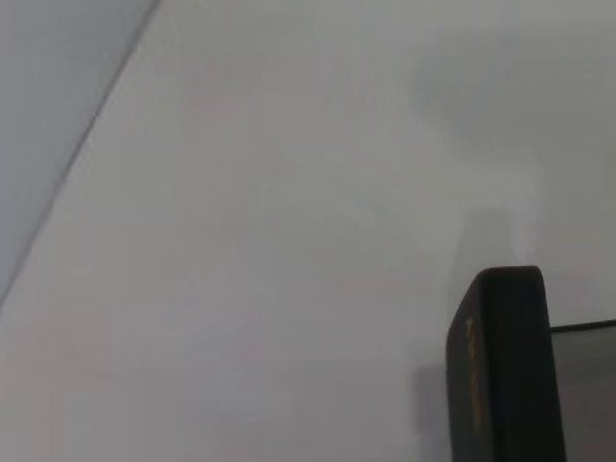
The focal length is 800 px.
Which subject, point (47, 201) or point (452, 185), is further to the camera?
point (47, 201)

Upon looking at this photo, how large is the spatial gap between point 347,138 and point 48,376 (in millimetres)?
170

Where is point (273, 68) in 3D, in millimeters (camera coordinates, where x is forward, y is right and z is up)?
(384, -16, 78)

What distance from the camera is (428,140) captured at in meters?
0.342

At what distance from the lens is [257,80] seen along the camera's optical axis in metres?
0.384

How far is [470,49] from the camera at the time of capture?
1.140ft

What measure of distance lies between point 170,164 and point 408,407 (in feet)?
0.536

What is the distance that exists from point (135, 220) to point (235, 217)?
5.1 cm

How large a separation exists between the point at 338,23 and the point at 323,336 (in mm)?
150

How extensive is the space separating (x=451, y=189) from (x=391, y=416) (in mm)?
95

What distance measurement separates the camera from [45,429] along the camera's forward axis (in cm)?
35.7

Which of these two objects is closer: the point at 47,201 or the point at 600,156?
the point at 600,156

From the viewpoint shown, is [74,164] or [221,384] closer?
[221,384]

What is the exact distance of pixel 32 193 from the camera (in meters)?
0.379

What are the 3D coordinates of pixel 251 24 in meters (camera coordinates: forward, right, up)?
(0.398, -0.028, 0.102)

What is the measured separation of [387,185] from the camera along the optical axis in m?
0.342

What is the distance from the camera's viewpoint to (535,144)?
32.5 centimetres

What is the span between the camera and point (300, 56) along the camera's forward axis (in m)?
0.380

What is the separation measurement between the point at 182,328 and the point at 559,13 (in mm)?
210

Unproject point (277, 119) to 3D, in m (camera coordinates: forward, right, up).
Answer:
(0.372, -0.014, 0.052)

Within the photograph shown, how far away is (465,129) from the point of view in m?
0.338
